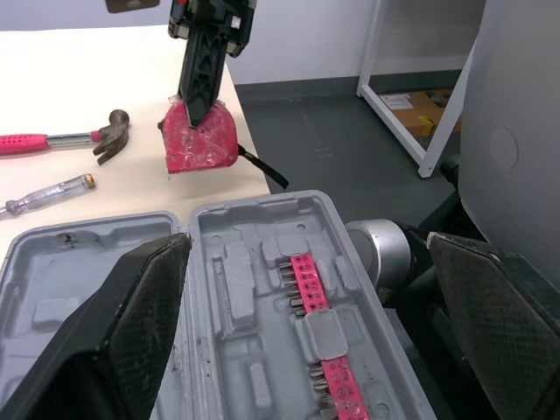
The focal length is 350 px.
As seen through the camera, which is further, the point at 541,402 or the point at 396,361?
the point at 396,361

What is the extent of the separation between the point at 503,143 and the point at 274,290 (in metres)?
0.166

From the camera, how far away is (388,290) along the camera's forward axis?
1.149ft

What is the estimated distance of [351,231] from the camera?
1.233 ft

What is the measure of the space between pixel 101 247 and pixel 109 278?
0.228 m

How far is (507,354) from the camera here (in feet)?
0.224

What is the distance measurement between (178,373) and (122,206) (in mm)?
163

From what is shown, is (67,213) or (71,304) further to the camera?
(67,213)

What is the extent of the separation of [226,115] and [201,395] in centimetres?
19.8

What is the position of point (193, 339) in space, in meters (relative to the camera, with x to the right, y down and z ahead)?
(-0.055, 0.080, 0.215)

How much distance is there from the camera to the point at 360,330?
0.234 metres

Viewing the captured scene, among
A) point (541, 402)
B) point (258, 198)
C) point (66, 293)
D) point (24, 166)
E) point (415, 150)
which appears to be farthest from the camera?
point (415, 150)

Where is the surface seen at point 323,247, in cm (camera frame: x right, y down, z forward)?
(3.3, 2.8, 27.5)

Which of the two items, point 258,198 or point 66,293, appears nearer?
point 66,293

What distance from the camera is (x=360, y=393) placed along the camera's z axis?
209mm

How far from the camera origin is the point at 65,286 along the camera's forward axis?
9.69 inches

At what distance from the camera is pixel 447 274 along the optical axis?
9.1 centimetres

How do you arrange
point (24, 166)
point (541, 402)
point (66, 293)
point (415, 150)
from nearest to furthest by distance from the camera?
point (541, 402), point (66, 293), point (24, 166), point (415, 150)

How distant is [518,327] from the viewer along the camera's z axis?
6.6cm

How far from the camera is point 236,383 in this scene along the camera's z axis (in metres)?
0.206

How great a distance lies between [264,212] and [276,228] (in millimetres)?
18

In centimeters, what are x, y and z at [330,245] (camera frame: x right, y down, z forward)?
(3.9, 2.7, 27.7)

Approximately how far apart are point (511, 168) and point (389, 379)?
14.2cm
